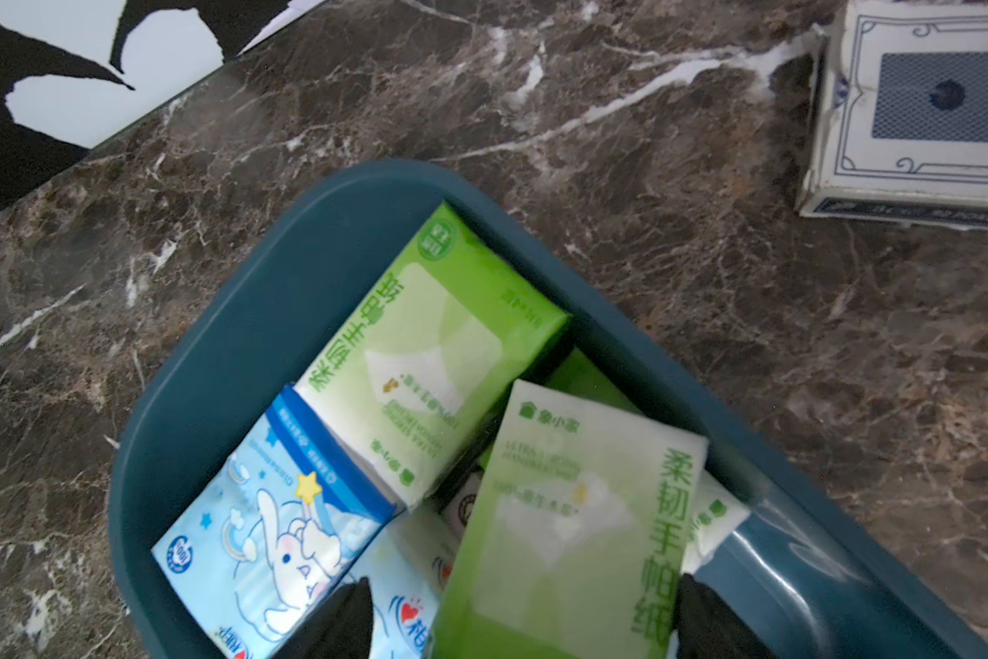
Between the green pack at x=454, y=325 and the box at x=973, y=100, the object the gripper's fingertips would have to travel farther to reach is the box.
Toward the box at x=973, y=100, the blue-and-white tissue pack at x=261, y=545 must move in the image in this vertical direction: up.
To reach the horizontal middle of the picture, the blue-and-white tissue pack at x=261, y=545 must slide right.
